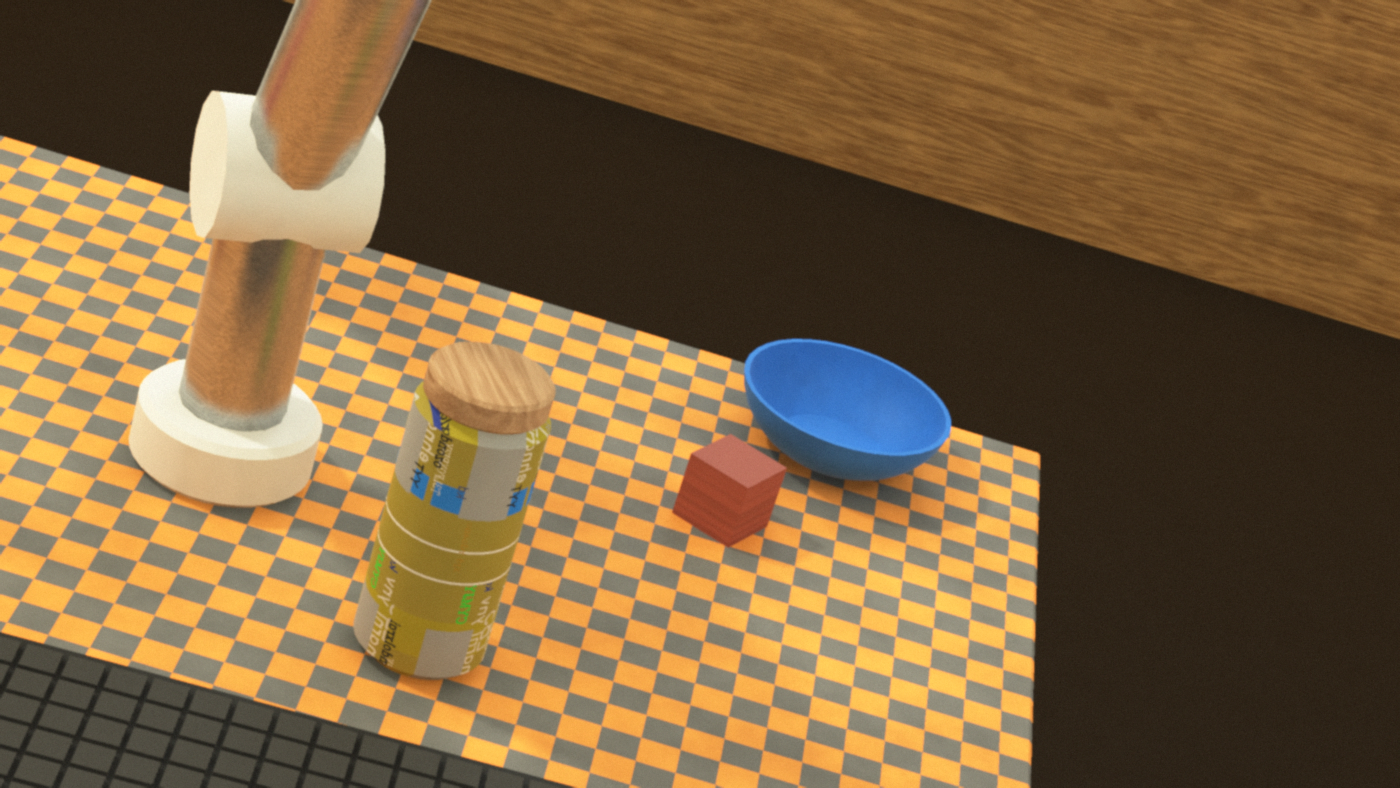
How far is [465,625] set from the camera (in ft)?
4.514

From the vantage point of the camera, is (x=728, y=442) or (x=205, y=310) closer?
(x=205, y=310)

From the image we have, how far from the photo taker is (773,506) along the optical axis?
159.4cm

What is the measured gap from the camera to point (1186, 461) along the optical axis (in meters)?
3.846

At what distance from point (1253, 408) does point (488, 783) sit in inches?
112.65

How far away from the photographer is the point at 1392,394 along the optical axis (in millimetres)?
4205

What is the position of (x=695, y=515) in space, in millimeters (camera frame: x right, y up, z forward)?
(-2, -64, 1577)

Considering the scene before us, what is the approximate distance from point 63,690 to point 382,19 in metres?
0.322

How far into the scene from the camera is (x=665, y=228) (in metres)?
4.017

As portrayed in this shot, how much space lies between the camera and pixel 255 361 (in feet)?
4.758

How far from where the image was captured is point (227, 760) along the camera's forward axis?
127.2 cm

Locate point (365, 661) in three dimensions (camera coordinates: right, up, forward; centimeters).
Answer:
(-15.6, -12.5, 139.2)

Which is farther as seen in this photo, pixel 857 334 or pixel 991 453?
pixel 857 334

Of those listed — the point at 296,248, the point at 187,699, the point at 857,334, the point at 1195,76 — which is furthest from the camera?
the point at 1195,76

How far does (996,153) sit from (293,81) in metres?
3.038

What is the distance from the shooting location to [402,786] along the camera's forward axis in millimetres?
1290

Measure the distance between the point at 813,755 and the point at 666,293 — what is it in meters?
2.444

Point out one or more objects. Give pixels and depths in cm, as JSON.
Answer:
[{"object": "block", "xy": [729, 490], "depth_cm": 156.0}]
